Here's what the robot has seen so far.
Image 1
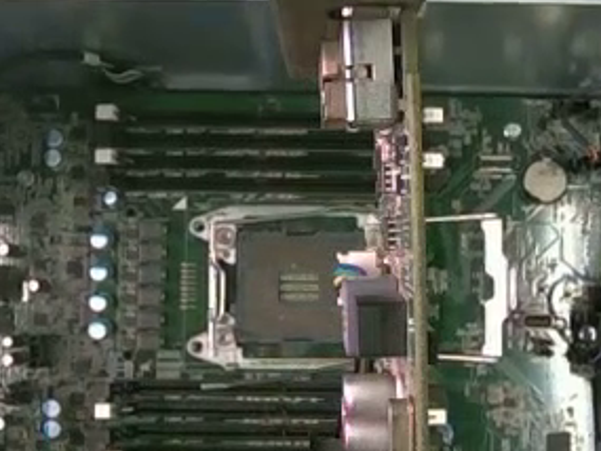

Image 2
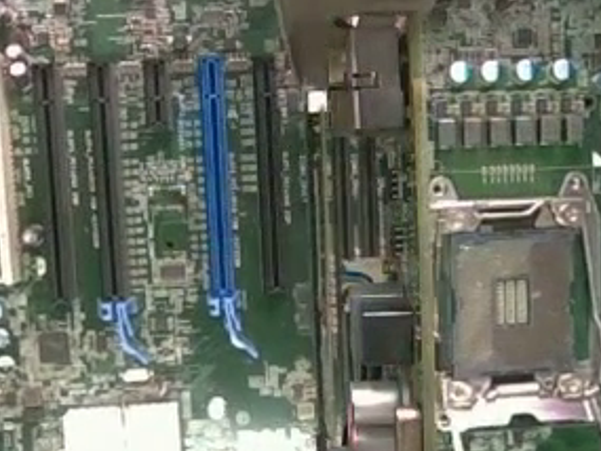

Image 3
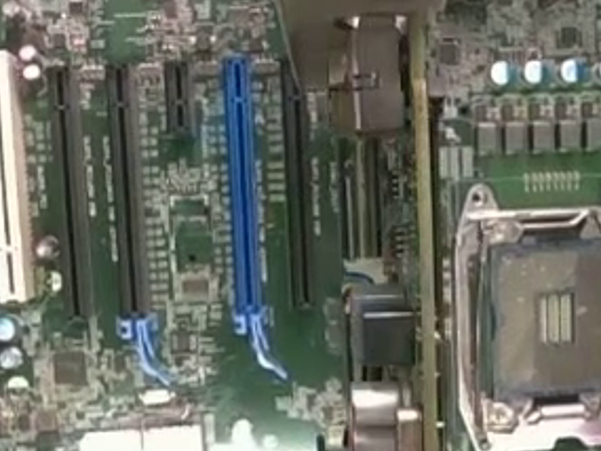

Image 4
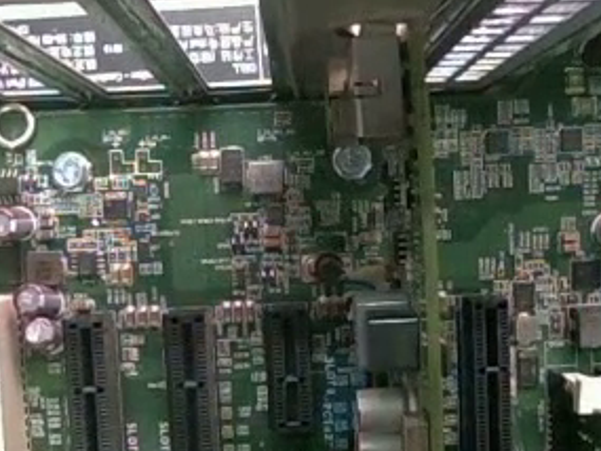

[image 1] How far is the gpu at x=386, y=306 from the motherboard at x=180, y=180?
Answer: Just about 27.0 cm.
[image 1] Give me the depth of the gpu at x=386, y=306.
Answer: Looks like 13.1 cm.
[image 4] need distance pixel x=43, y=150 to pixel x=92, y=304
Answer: It's about 3.4 cm.
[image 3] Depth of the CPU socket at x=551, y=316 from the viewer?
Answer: Its depth is about 31.2 cm.
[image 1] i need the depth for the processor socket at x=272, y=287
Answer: I'd say 38.4 cm.
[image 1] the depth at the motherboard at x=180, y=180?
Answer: Around 39.0 cm.
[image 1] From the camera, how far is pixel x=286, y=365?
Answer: The camera is 38.2 cm from pixel x=286, y=365.
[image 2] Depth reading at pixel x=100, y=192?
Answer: The camera is 32.0 cm from pixel x=100, y=192.
